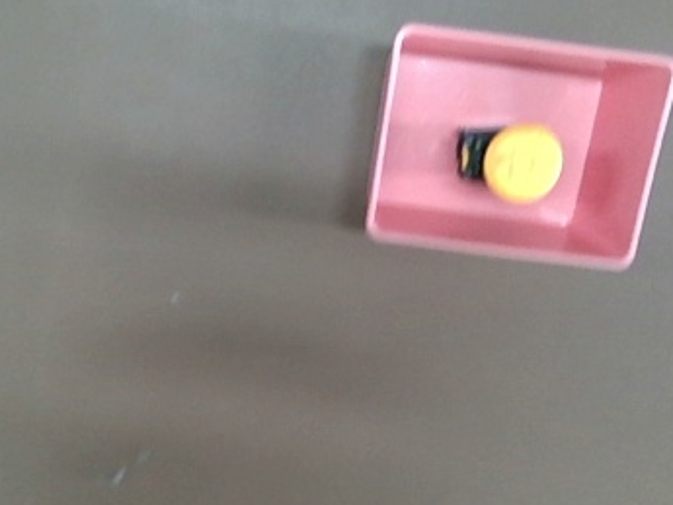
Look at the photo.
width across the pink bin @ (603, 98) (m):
0.151
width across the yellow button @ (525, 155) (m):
0.038
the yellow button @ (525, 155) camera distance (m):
0.376
